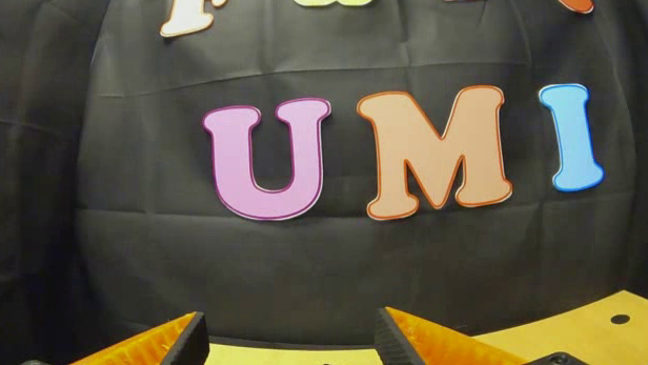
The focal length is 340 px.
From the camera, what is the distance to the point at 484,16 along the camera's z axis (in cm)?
66.6

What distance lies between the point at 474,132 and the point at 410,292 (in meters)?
0.41

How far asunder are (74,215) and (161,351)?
34.87 inches

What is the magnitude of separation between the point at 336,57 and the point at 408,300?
0.64m

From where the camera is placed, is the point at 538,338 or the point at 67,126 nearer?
the point at 538,338

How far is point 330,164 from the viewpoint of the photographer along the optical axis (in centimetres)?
69.6

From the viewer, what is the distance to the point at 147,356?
9.8 cm

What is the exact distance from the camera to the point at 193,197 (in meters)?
0.73

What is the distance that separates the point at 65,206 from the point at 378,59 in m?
0.90

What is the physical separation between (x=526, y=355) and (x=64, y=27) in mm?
1454

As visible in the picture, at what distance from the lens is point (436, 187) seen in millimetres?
662

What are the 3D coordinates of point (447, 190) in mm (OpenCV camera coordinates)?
(257, 24, 660)

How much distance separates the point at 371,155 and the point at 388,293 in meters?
0.34

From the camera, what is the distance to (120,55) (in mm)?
826

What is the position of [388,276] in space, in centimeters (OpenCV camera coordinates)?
(13.9, 22.6, 67.3)

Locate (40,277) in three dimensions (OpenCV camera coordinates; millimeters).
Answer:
(-649, 278, 541)

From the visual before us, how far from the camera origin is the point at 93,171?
2.508 feet

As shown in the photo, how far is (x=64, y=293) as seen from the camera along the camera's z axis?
24.40 inches

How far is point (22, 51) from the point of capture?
48.1 centimetres

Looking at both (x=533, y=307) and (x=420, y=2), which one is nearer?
(x=533, y=307)
